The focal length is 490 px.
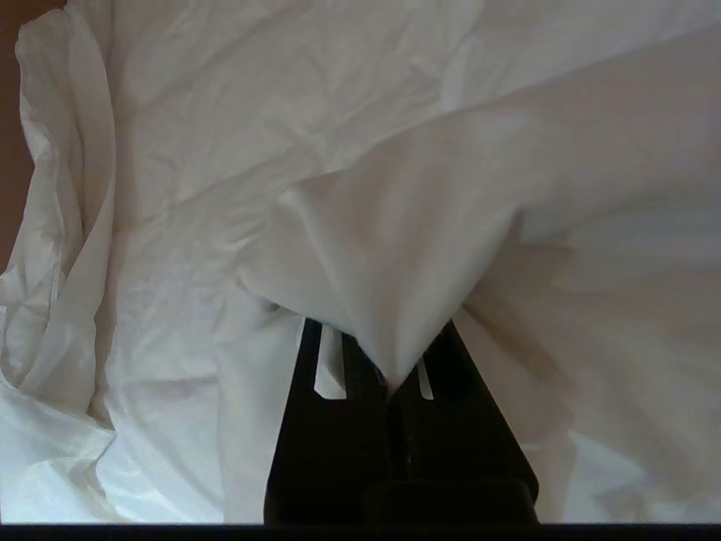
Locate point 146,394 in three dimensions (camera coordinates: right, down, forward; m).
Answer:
(-0.285, 0.165, 0.625)

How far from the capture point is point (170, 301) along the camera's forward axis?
672 millimetres

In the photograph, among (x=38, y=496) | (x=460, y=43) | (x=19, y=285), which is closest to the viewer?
(x=460, y=43)

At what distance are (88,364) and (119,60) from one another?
2.391 ft

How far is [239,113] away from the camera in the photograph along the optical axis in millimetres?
744

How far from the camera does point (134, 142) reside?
2.973 ft

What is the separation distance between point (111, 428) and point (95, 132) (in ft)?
1.815

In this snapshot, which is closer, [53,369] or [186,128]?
[53,369]

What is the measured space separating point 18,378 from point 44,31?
728 millimetres

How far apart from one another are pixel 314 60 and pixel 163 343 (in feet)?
1.455

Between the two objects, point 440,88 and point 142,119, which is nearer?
point 440,88

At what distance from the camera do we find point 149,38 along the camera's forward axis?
39.54 inches

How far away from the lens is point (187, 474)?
54.6 centimetres

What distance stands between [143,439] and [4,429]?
168mm

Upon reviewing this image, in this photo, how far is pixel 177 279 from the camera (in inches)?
26.81

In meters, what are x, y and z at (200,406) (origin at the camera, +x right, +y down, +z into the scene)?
(-0.188, 0.158, 0.552)

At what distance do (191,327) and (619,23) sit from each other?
1.769 ft

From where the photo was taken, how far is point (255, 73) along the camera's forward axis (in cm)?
75.5

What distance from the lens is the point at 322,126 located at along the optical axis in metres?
0.618

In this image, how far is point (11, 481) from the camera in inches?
22.95

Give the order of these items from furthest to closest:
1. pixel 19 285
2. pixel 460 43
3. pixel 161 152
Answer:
pixel 161 152 > pixel 19 285 > pixel 460 43

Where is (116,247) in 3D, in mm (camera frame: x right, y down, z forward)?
(-400, -37, 769)

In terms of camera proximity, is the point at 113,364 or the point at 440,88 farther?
the point at 113,364
